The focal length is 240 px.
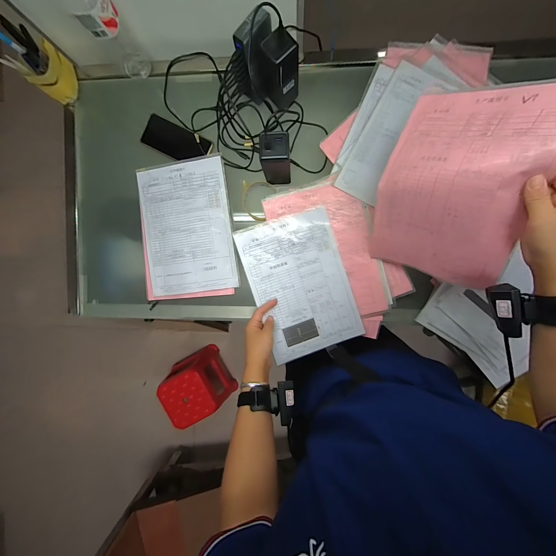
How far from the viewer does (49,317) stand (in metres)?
1.738

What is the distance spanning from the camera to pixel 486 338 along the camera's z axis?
1.715ft

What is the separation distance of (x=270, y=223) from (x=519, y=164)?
1.285ft

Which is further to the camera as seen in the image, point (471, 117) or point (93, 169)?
point (93, 169)

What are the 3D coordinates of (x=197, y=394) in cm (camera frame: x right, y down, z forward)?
(-37.6, 54.5, 113.3)

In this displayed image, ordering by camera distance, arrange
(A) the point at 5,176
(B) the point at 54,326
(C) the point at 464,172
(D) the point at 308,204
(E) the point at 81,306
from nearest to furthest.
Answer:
1. (C) the point at 464,172
2. (D) the point at 308,204
3. (E) the point at 81,306
4. (A) the point at 5,176
5. (B) the point at 54,326

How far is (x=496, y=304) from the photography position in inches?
13.21

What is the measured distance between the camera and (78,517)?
1601 mm

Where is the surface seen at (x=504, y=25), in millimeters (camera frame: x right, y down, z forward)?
(533, -595, 570)

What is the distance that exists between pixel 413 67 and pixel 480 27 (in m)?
0.312

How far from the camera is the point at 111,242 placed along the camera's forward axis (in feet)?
2.129

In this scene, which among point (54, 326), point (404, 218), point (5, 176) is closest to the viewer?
point (404, 218)

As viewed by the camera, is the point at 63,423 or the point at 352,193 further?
the point at 63,423

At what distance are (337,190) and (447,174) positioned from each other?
218 mm

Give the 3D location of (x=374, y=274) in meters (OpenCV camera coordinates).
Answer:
(0.215, -0.008, 0.539)

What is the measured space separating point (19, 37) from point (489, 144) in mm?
836

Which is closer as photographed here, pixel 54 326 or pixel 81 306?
pixel 81 306

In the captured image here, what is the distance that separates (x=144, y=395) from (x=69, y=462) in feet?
1.951

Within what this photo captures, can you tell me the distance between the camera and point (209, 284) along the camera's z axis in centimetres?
56.9

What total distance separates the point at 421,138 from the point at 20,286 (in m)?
2.385

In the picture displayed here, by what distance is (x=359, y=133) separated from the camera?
1.723 feet

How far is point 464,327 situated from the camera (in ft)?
1.755

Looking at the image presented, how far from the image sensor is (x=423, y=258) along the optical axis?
451 millimetres
